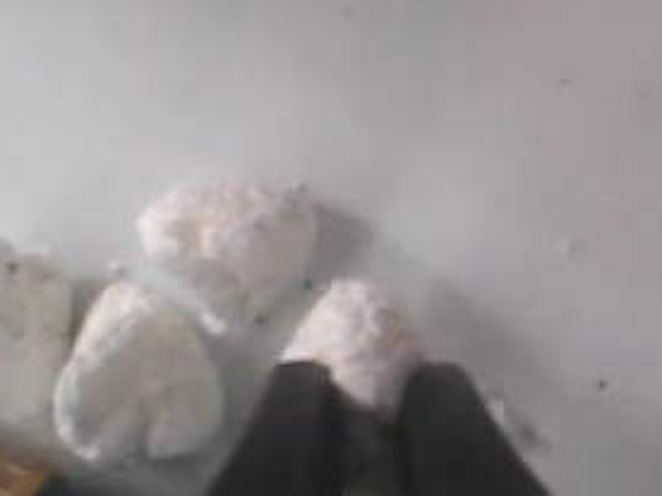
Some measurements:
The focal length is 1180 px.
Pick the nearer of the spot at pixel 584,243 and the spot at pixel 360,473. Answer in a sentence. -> The spot at pixel 360,473 is nearer.
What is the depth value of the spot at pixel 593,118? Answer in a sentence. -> That's 16.1 cm.
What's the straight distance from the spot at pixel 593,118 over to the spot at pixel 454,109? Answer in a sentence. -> It's about 1.9 cm.
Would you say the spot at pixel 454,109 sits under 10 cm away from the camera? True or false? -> false
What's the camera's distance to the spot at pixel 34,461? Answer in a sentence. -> It's about 14.7 cm away.
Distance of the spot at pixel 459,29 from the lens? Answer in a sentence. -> That's 16.3 cm.
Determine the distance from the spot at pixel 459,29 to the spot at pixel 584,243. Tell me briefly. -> About 3.4 cm, straight-line.
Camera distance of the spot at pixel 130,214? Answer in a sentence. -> The spot at pixel 130,214 sits about 15.7 cm away.
